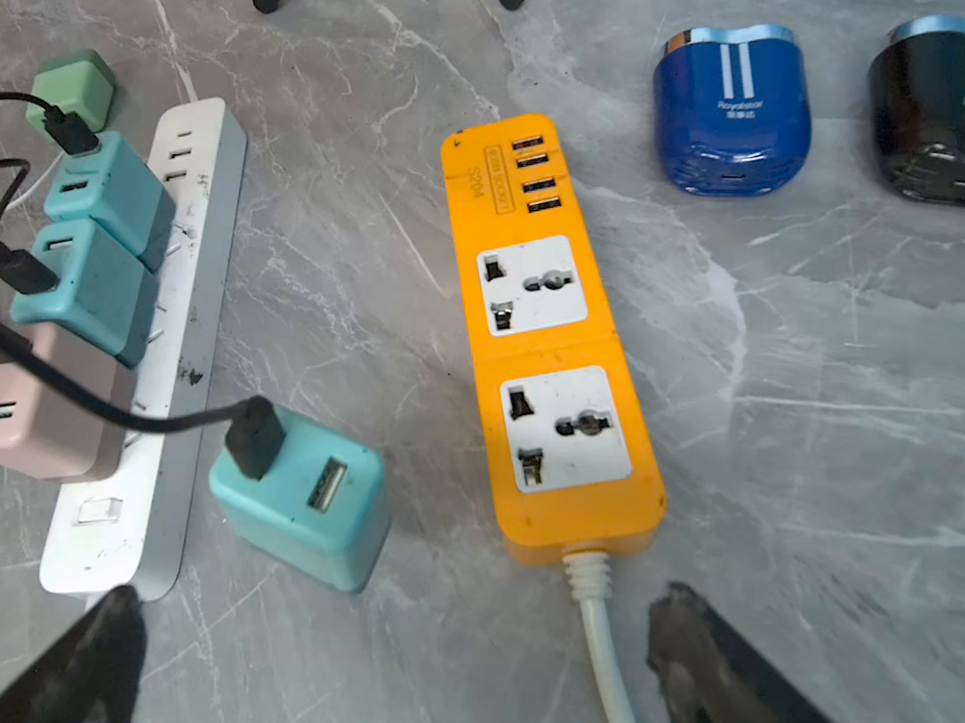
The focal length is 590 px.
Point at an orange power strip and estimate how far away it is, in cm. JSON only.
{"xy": [571, 459], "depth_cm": 17.7}
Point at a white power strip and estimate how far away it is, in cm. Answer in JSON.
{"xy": [117, 521], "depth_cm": 20.8}
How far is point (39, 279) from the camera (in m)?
0.202
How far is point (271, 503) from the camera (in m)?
0.140
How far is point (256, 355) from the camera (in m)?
0.258
